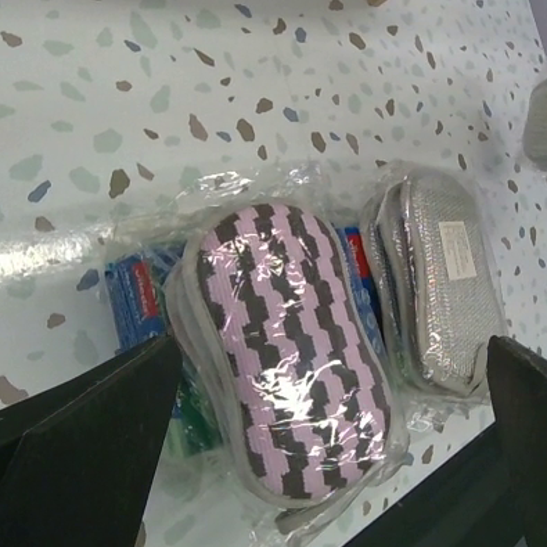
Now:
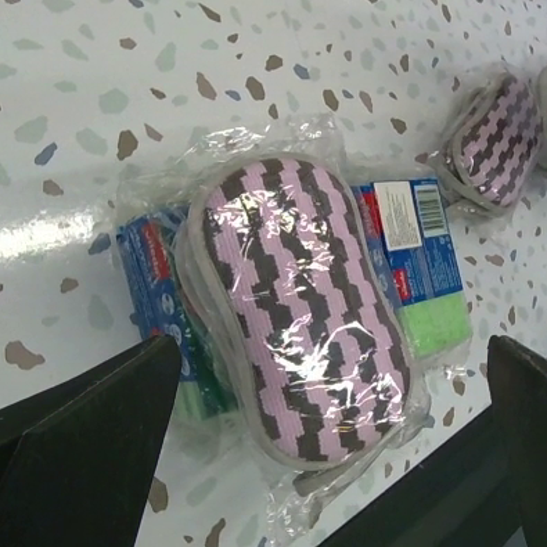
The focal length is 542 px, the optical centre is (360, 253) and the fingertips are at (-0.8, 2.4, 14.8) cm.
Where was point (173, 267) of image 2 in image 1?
[163, 306]
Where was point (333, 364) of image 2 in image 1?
[317, 403]
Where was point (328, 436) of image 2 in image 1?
[312, 474]
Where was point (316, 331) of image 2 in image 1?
[302, 370]
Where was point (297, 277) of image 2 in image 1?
[286, 318]
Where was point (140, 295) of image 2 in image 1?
[127, 331]
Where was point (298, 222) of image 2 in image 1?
[287, 265]
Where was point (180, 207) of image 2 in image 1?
[172, 247]
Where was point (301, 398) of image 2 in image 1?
[286, 436]
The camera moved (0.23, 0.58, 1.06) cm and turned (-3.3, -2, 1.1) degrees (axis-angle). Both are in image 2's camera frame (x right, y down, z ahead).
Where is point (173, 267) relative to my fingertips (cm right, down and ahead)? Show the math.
In image 1: (163, 306)
Lens distortion: small, but the parallax is too slight for a reliable depth
Depth: about 26.6 cm
Right of the camera = (x - centre x) * depth / focal length = (173 - 360) * 26.6 / 542 = -9.2 cm
Down from the camera = (y - centre y) * depth / focal length = (267 - 253) * 26.6 / 542 = 0.7 cm
Offset = (right, down, depth) - fingertips = (-9.2, 0.7, 26.6) - (-0.8, 2.4, 14.8) = (-8.4, -1.7, 11.8) cm
If I closed now, would that point be between the fingertips? no
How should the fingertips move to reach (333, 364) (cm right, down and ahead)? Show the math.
In image 1: (317, 403)
Lens distortion: small
Corrected for the turn = (317, 403) rotated by (3.3, 2, -1.1) degrees = (339, 370)
Shift in x = 339 - 333 = 6 px, too small to triangulate
Depth: about 25.7 cm
Right of the camera = (x - centre x) * depth / focal length = (333 - 360) * 25.7 / 542 = -1.3 cm
Down from the camera = (y - centre y) * depth / focal length = (364 - 253) * 25.7 / 542 = 5.3 cm
Offset = (right, down, depth) - fingertips = (-1.3, 5.3, 25.7) - (-0.8, 2.4, 14.8) = (-0.5, 2.9, 10.9) cm
If I closed now, would that point be between the fingertips? no
